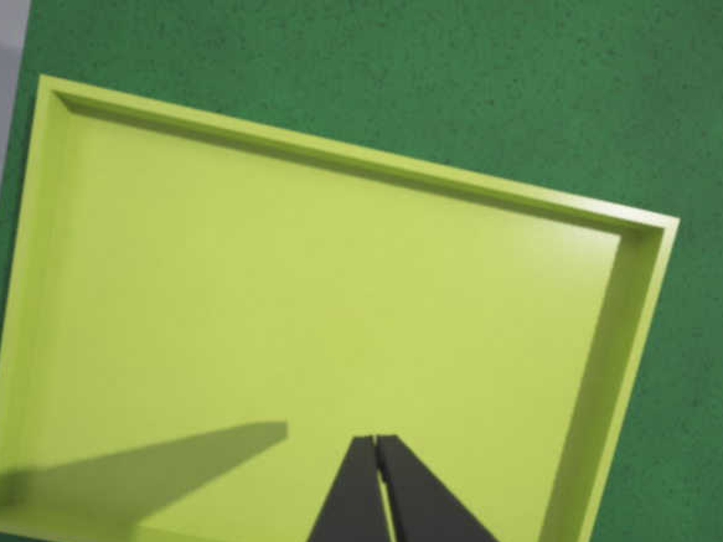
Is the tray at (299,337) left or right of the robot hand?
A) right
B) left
B
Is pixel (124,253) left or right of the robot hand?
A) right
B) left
B
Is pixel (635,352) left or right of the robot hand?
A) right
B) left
A
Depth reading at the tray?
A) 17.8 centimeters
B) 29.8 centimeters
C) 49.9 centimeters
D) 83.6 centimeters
A
